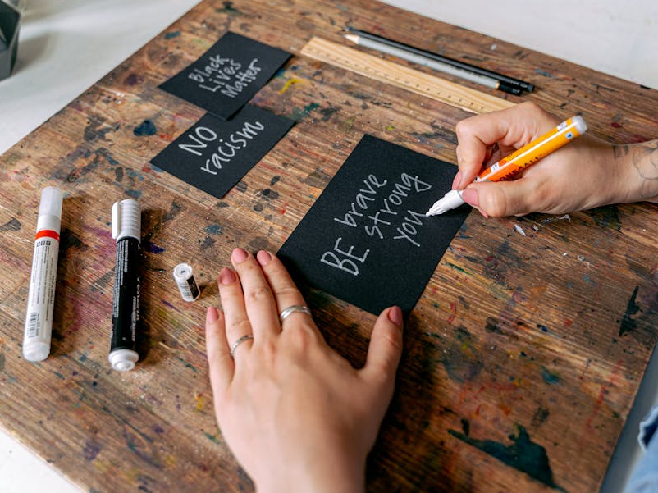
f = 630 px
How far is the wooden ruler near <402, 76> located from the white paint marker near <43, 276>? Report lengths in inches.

approx. 13in

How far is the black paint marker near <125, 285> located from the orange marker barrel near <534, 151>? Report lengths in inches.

approx. 12in

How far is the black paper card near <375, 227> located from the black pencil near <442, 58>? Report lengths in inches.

approx. 8in

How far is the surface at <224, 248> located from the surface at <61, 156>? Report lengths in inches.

approx. 7in

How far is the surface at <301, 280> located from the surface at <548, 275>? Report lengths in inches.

approx. 7in

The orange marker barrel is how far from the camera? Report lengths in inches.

approx. 17in

